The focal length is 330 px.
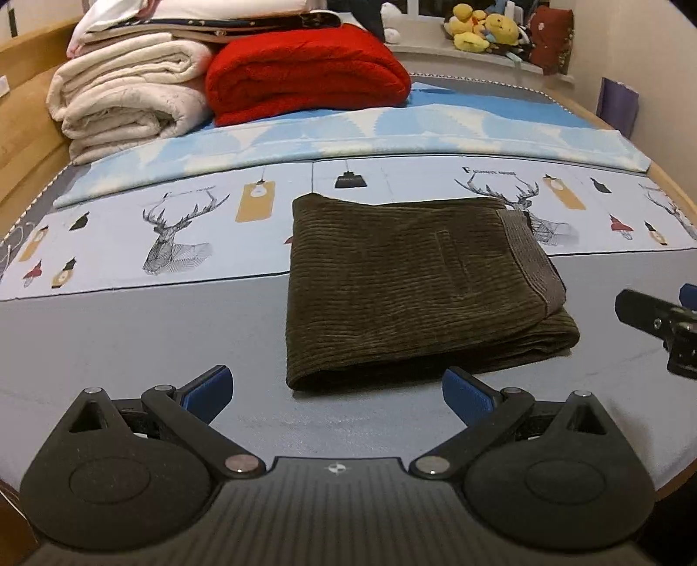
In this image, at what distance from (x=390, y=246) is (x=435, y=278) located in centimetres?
7.1

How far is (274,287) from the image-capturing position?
0.414 m

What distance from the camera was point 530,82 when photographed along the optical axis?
3.687ft

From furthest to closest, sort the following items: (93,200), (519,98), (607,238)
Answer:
(519,98) → (93,200) → (607,238)

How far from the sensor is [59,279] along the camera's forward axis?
0.449 m

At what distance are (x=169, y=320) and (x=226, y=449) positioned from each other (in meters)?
0.374

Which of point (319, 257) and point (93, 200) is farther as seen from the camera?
point (93, 200)

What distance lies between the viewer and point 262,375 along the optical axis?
0.330 m

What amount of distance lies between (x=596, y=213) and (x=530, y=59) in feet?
4.035

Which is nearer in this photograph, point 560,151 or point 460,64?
point 560,151

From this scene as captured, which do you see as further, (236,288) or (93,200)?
(93,200)

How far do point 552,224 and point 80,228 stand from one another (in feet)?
3.194

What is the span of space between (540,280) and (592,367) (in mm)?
140

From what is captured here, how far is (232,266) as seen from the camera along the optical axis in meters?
0.444

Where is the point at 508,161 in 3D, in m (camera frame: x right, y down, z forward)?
(0.392, -0.301, 0.634)

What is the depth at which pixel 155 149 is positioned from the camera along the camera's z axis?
760 mm

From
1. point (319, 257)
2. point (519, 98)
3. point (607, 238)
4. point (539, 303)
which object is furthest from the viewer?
point (519, 98)

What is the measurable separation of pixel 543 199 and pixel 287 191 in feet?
1.641

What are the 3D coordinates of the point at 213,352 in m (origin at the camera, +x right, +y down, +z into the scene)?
(-0.144, 0.070, 0.352)

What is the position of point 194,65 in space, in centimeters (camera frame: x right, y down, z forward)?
(-41.6, -65.2, 70.1)

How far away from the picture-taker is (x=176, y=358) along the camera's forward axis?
34.5cm

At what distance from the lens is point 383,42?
839 millimetres

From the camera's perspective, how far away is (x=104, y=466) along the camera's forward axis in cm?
4.8
